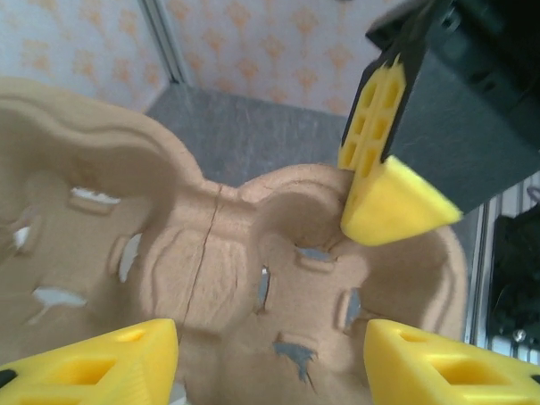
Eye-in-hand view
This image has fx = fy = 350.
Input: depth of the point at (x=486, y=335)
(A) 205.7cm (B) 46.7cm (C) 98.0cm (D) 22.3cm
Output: B
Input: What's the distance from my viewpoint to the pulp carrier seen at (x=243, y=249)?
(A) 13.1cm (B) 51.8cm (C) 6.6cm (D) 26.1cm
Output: A
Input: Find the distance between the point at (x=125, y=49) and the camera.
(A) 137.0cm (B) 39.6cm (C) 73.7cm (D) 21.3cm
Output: C
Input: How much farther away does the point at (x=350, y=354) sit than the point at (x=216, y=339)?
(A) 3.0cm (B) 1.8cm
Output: A
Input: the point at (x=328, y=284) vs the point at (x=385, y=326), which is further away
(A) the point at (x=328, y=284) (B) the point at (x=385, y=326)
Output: A
